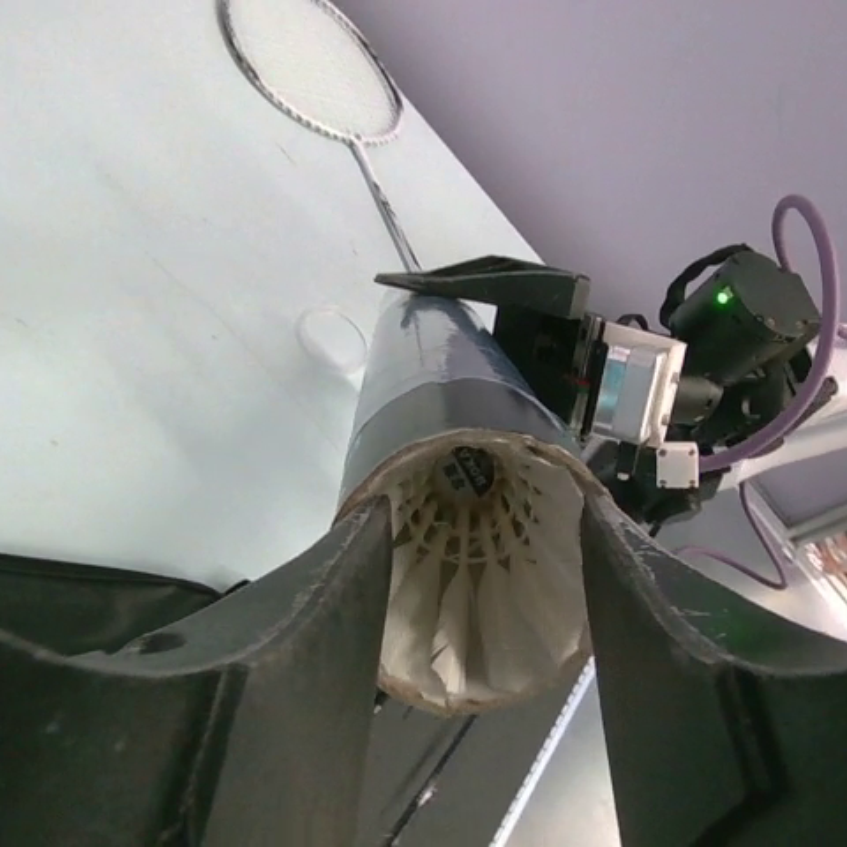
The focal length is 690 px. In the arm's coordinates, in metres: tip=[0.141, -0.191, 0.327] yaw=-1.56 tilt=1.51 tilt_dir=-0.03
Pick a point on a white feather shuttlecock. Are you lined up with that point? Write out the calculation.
White feather shuttlecock: at (489, 622)
Going straight down, the gripper lands at: (410, 561)
Offset right in the image ≈ 0.019 m
Offset up in the image ≈ -0.014 m
Image right, in the arm's axes = (cos(yaw), sin(yaw)) = (cos(-1.56), sin(-1.56)) = (0.011, -1.000)
Image up, in the arm's axes = (-sin(yaw), cos(yaw)) = (1.000, 0.011)
Move = offset right · image right + offset up · image up = 0.019 · (0.011, -1.000) + (-0.014) · (1.000, 0.011) = (-0.014, -0.019) m
New position = tip + move = (0.141, -0.191) + (-0.014, -0.019) = (0.127, -0.210) m
Distance to move = √((-0.014)² + (-0.019)²) = 0.024 m
Lined up (within 0.02 m)? 0.024 ≥ 0.02, so no
